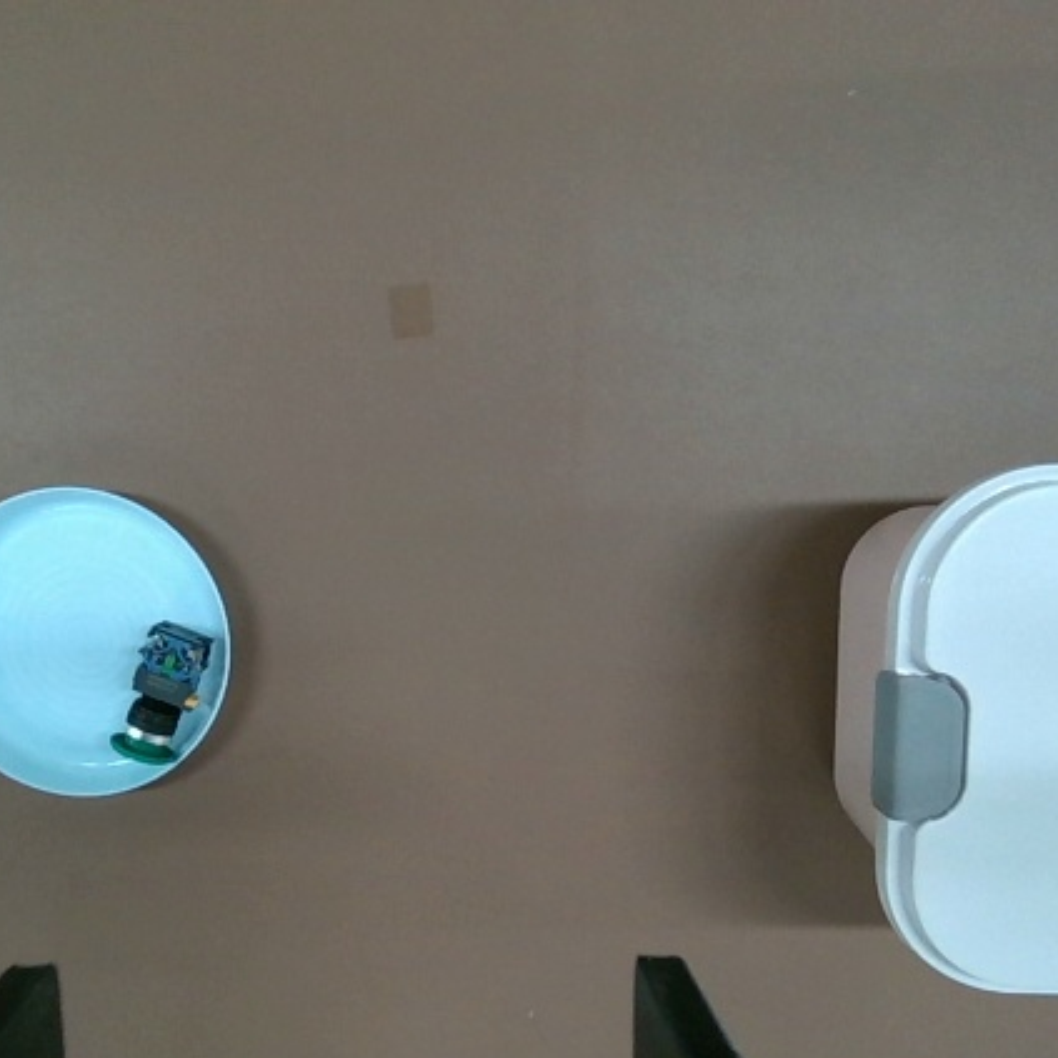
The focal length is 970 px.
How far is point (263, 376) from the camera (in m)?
0.560
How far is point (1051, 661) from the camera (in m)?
0.407
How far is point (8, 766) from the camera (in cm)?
58.6
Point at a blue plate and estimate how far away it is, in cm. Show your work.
Pixel: (48, 589)
Edges: (76, 488), (76, 794)
Size in the image = 794 - 488 = 306 px
True size ~ 18.3 cm
Distance = focal length * true size / size in the image = 970 * 18.3 / 306 = 58.0 cm
